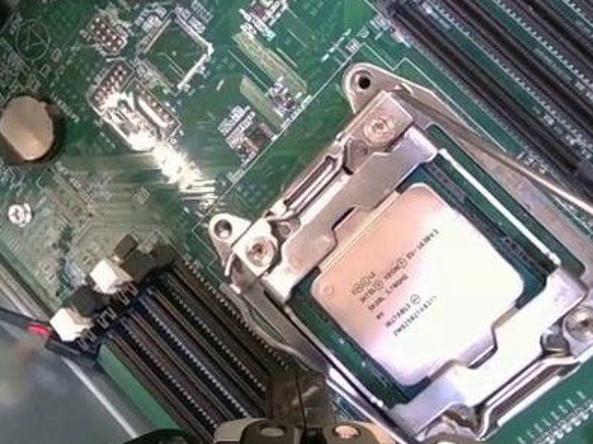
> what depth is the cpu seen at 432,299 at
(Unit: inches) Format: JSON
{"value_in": 6.0}
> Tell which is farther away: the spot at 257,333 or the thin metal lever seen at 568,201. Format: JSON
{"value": "spot at 257,333"}
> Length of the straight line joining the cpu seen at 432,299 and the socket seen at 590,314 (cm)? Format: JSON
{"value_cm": 3.7}
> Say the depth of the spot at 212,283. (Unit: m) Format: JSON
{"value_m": 0.174}
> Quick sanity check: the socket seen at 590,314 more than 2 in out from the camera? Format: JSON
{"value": true}
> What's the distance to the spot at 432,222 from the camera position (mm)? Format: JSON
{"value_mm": 152}
